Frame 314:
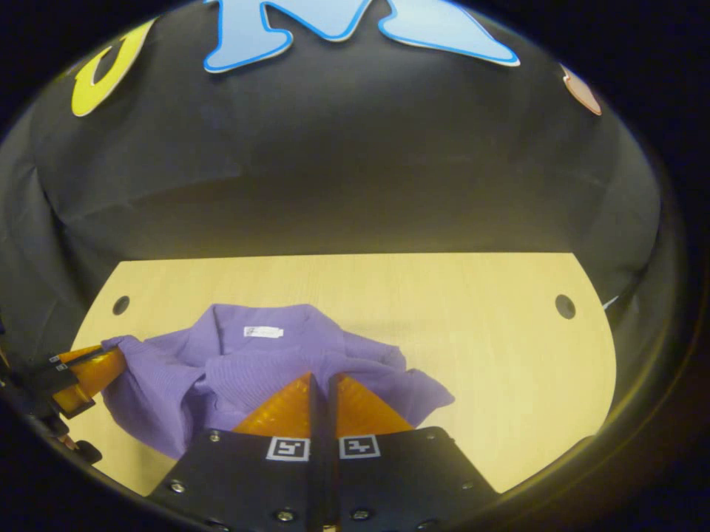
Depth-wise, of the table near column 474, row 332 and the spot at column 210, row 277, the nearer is the table near column 474, row 332.
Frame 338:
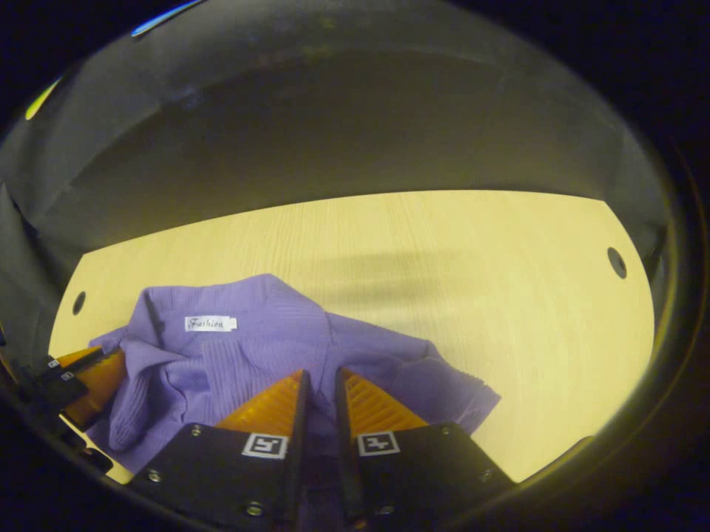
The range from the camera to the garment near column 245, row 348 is 16.1 centimeters.
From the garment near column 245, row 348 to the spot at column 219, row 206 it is 21.4 centimeters.
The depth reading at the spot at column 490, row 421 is 12.6 centimeters.
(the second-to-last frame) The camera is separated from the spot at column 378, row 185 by 29.6 centimeters.
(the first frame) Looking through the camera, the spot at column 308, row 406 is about 9.5 centimeters away.
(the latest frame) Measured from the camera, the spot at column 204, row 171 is 21.0 centimeters away.
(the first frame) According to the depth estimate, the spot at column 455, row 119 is 21.2 centimeters from the camera.
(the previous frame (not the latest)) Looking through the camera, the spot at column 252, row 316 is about 30.8 centimeters away.
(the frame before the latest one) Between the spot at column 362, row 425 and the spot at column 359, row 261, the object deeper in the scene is the spot at column 359, row 261.
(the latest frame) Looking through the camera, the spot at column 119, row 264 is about 25.0 centimeters away.
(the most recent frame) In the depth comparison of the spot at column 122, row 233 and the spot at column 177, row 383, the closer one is the spot at column 177, row 383.
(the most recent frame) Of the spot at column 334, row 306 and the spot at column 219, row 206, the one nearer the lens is the spot at column 334, row 306.
